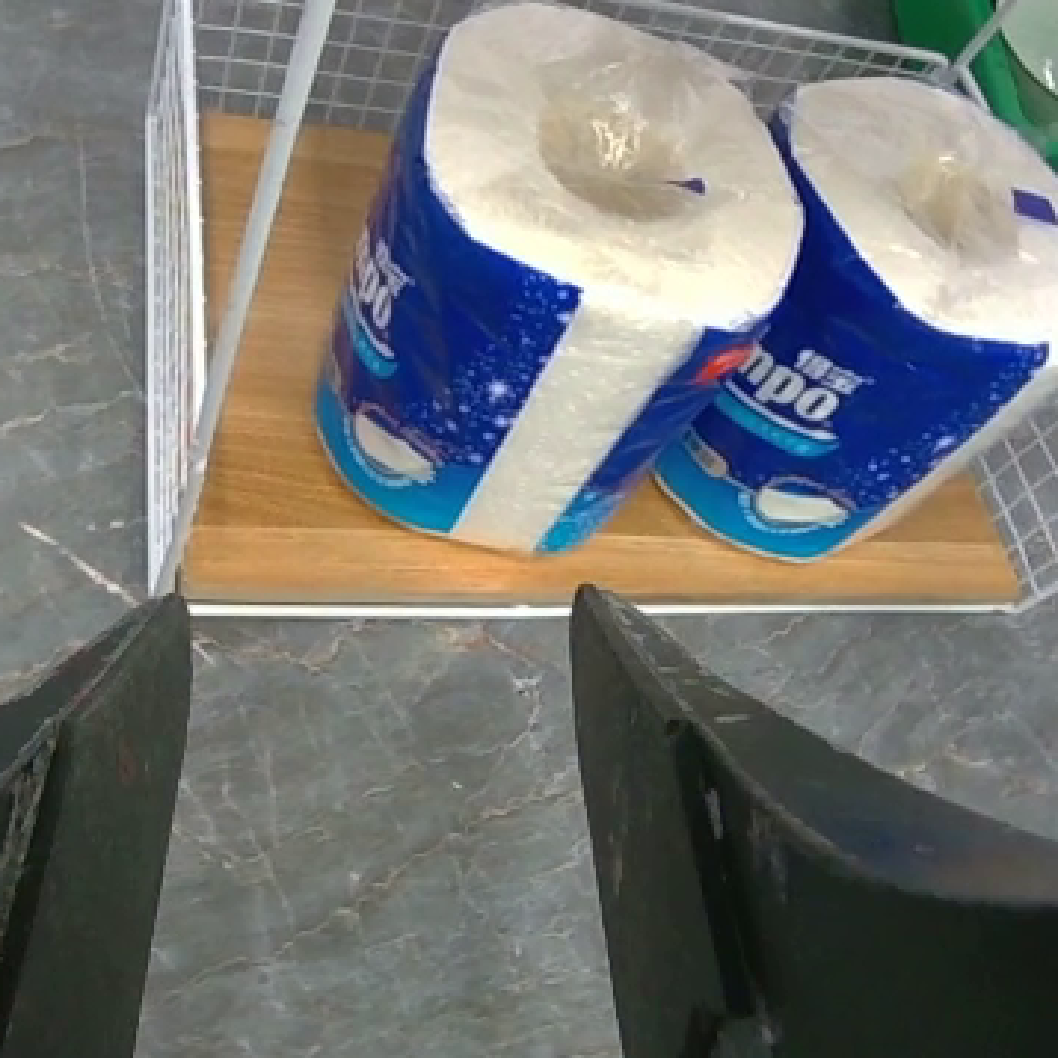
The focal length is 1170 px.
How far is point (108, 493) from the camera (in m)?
0.340
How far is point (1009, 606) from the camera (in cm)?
41.0
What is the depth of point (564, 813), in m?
0.326
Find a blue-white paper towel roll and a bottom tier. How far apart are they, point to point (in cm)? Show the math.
Blue-white paper towel roll: at (576, 250), depth ~ 26.0 cm
Bottom tier: at (280, 534), depth ~ 33.3 cm
Gap across the image ~ 9.9 cm
Depth gap = 33.3 - 26.0 = 7.3 cm
Distance = sqrt(gap across the image**2 + depth gap**2) = sqrt(9.9**2 + 7.3**2) = 12.3 cm
